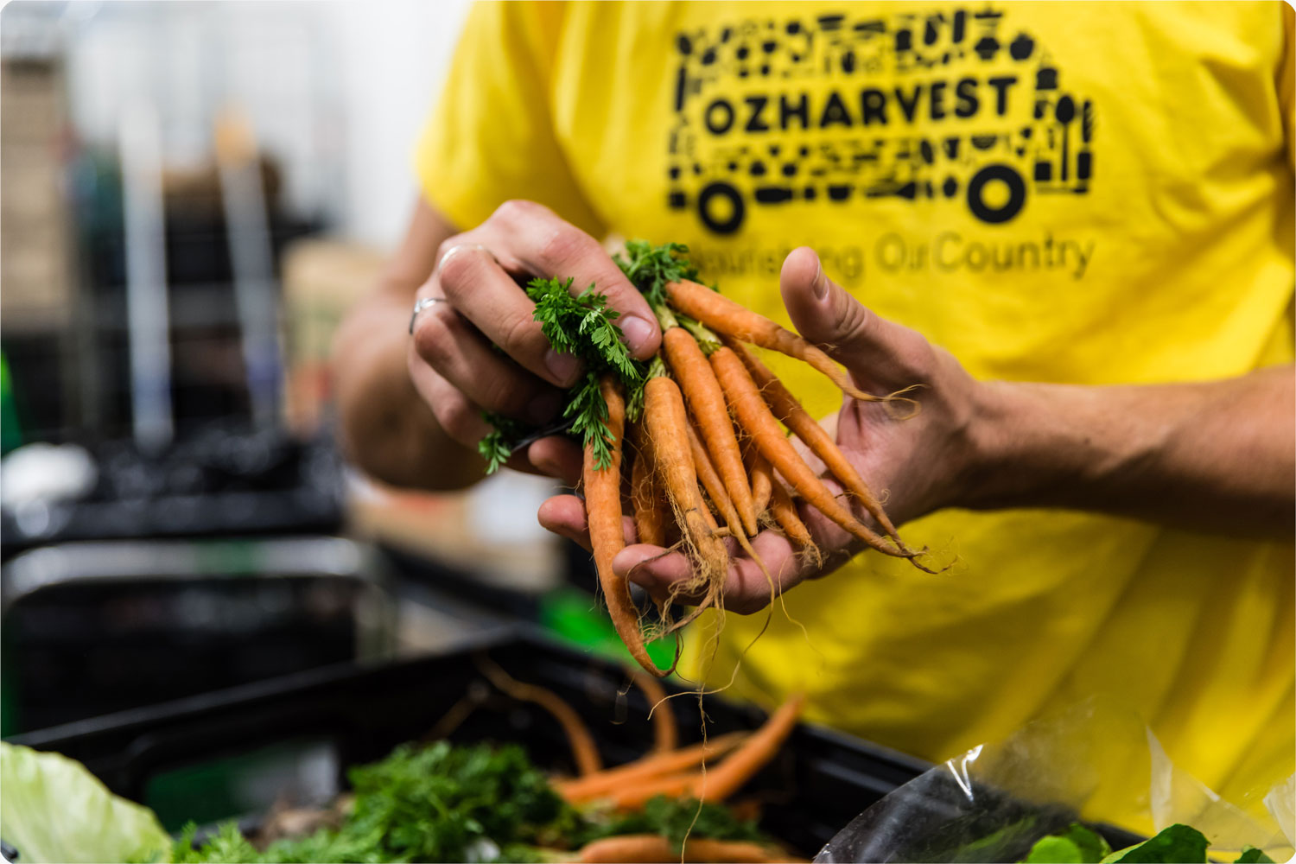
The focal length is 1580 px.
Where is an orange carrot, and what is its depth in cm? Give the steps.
Position in the image: (612, 527)
Edge pixels: (599, 383), (640, 664)
Apparent size = √((640 - 599)² + (664 - 383)²) = 284 px
Actual size ≈ 12.5 cm
Distance from the camera = focal length × actual size / apparent size = 1580 × 12.5 / 284 = 69.5 cm
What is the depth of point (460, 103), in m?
1.002
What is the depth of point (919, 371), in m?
0.683
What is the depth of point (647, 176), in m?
0.894
